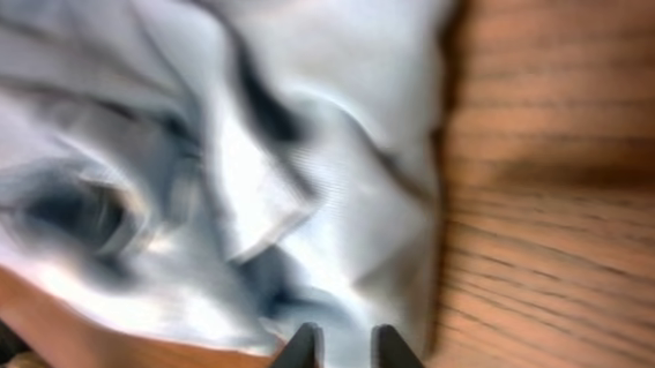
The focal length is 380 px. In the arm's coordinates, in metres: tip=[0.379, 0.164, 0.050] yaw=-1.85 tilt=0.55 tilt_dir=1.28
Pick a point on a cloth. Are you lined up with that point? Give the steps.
Cloth: pixel (208, 192)
Where the gripper would land: (394, 285)
Offset right in the picture ≈ -0.061 m
Offset up in the picture ≈ 0.023 m
Picture right, in the arm's axes = (cos(yaw), sin(yaw)) = (cos(-1.85), sin(-1.85)) = (-0.276, -0.961)
Picture up, in the arm's axes = (-sin(yaw), cos(yaw)) = (0.961, -0.276)
Move = offset right × picture right + offset up × picture up = -0.061 × (-0.276, -0.961) + 0.023 × (0.961, -0.276) = (0.039, 0.052) m
Goal = tip + move = (0.379, 0.164) + (0.039, 0.052) = (0.418, 0.216) m
Distance to move = √(0.039² + 0.052²) = 0.065 m
Lined up (within 0.02 m)? 0.065 ≥ 0.02, so no
